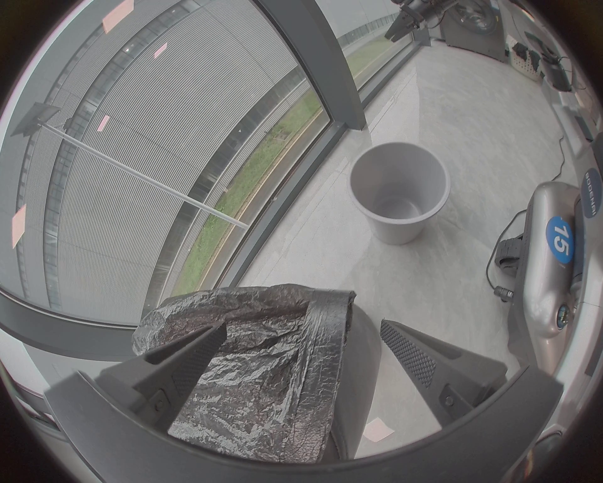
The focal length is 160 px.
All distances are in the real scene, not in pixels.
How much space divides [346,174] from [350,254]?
1.124ft

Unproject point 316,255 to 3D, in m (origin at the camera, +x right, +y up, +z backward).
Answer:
(0.058, -0.048, -0.614)

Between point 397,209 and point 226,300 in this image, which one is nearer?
point 226,300

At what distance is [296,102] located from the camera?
564 millimetres

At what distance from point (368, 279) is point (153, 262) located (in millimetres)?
807

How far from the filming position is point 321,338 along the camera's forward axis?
90mm

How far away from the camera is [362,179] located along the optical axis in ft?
1.297

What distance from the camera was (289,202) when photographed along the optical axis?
0.731m

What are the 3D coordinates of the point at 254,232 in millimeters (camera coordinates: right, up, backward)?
(-218, 45, -746)

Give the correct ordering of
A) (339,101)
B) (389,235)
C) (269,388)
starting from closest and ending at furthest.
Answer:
(269,388)
(389,235)
(339,101)

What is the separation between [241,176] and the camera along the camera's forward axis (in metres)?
0.603

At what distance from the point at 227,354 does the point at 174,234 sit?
611 mm

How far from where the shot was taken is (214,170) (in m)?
0.522

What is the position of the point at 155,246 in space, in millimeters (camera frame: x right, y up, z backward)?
(-552, -16, -491)

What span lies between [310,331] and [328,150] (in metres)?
0.803

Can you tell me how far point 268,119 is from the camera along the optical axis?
541mm

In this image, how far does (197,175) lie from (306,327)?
24.01 inches

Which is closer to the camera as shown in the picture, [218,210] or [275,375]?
[275,375]

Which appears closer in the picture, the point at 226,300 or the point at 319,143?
the point at 226,300

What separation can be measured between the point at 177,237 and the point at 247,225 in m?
0.313

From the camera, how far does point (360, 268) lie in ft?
1.706

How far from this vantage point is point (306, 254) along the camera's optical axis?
2.090 ft

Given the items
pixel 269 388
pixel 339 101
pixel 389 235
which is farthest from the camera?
pixel 339 101
